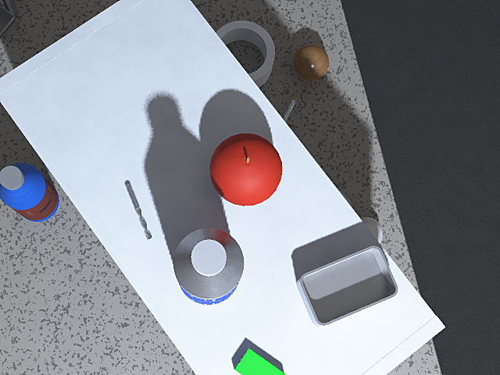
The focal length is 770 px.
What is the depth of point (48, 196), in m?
1.09
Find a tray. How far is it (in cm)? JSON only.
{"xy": [347, 286], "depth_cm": 80.7}
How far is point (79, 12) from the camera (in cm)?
123.5
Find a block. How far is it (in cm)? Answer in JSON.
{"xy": [255, 365], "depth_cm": 77.6}
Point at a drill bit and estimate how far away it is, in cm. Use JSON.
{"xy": [137, 210], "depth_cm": 81.1}
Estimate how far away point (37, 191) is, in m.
1.05
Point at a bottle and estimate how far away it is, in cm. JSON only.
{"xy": [28, 192], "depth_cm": 103.5}
